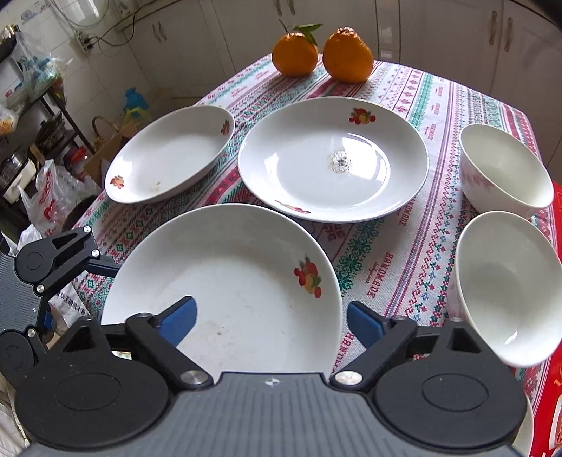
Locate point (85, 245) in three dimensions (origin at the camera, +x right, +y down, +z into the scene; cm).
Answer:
(-17.1, 0.4, 19.6)

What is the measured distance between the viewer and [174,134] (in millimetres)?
342

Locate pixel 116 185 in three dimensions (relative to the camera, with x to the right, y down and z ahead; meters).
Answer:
(-0.200, -0.072, 0.287)

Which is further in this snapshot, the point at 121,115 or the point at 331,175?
the point at 121,115

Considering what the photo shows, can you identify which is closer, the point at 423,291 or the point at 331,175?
the point at 423,291

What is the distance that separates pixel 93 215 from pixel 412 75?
565 millimetres

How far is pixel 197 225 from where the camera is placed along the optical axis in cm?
19.9

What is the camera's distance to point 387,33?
2.200 ft

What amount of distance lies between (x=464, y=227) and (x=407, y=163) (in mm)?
81

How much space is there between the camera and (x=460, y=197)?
20.7 centimetres

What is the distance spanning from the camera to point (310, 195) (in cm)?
24.2

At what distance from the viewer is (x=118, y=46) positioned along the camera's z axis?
117.6cm

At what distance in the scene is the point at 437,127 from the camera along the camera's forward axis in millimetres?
268

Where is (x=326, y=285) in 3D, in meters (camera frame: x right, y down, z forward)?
(0.032, 0.026, 0.151)

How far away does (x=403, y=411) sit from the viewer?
41mm

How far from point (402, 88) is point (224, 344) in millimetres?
429

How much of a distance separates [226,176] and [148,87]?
186.7 centimetres

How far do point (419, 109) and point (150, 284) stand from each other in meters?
0.391

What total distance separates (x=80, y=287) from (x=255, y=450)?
0.985 feet

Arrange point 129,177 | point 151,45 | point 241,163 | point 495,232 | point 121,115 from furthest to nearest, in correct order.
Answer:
point 121,115 → point 151,45 → point 129,177 → point 241,163 → point 495,232

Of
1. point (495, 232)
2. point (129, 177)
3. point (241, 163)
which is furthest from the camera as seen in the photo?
point (129, 177)

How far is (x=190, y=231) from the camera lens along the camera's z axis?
20.0cm

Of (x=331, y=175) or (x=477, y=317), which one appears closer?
(x=477, y=317)
